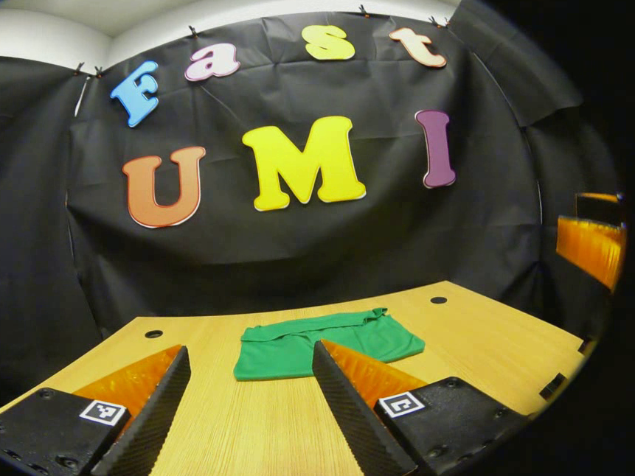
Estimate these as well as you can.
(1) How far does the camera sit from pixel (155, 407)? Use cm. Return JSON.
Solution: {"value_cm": 5.5}
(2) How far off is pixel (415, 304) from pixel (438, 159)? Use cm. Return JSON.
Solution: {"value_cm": 53.9}
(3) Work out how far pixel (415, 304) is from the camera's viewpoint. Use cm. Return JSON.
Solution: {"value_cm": 62.7}
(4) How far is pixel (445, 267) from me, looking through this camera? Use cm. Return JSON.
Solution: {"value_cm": 78.2}
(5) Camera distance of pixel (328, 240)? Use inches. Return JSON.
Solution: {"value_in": 27.1}
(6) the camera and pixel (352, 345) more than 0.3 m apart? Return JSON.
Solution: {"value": true}
